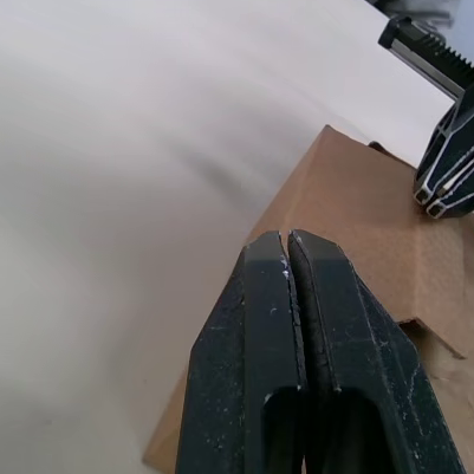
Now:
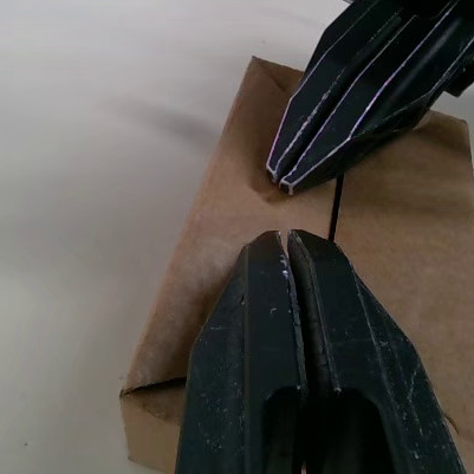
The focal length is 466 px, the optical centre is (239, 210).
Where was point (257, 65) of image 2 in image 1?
[330, 132]
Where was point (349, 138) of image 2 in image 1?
moved
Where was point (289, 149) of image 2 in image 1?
moved
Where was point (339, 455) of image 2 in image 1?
on the gripper
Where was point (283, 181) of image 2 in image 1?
moved
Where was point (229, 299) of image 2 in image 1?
on the gripper
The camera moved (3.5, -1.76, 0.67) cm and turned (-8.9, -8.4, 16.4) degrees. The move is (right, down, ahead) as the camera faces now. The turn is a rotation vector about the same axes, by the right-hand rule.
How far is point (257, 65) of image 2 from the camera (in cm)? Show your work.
In image 1: (330, 132)
Lens distortion: small
Corrected for the turn = (330, 132) rotated by (8.9, 8.4, -16.4) degrees = (369, 16)
Shift in x = 369 − 257 = 112 px
Pixels from centre = 369 − 239 = 130 px
Depth = (focal length × move right − pixels from centre × move ahead) ÷ shift = (466 × 3.5 − 130 × 0.67) ÷ 112 = (1631 − 87.1) ÷ 112 = 1543.9 ÷ 112 = 13.8 cm
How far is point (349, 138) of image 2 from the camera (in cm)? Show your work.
In image 1: it moved, so can't triangulate
Depth by eye ≈ 10.2 cm
